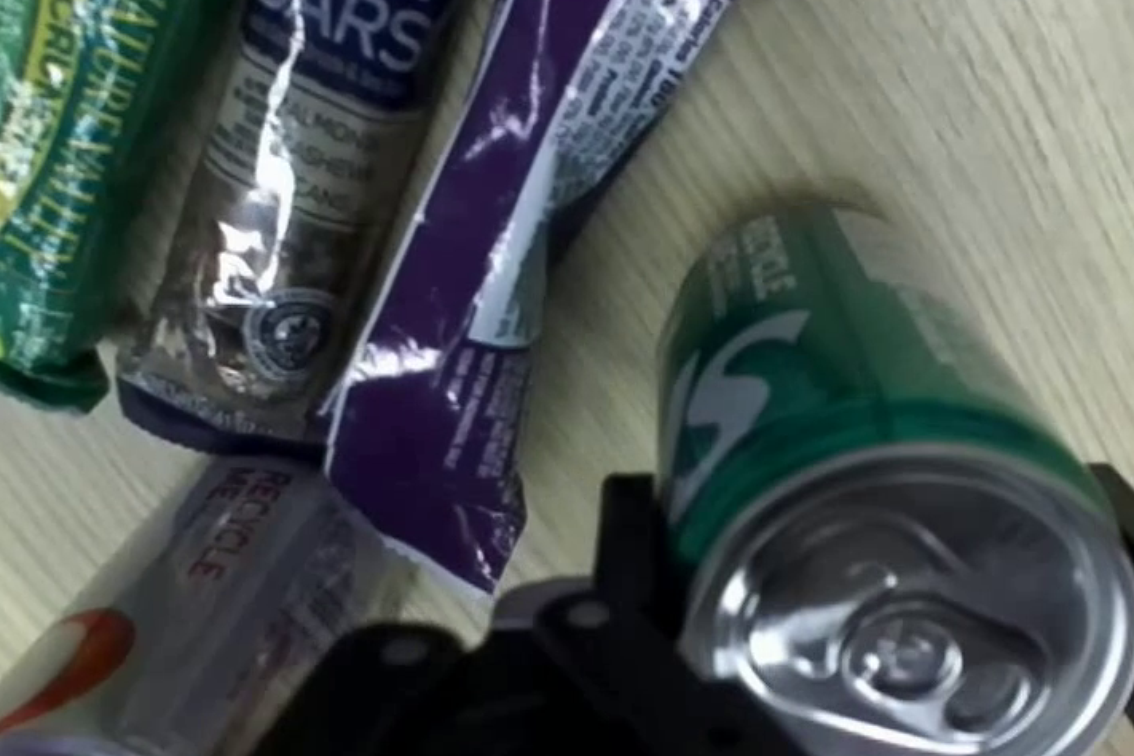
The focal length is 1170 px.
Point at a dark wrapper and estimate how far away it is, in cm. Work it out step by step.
Pixel: (302, 153)
Endpoints: (217, 106), (411, 169)
Size in the image = √((411 - 217)² + (169 - 106)²) = 204 px
Actual size ≈ 3.4 cm
Depth = focal length · actual size / size in the image = 1170 · 3.4 / 204 = 19.5 cm
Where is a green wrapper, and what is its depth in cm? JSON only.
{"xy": [51, 136], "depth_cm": 19.7}
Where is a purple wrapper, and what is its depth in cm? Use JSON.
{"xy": [492, 198], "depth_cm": 19.8}
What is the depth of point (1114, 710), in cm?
13.4
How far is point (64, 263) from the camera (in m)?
0.207
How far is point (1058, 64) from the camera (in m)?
0.211
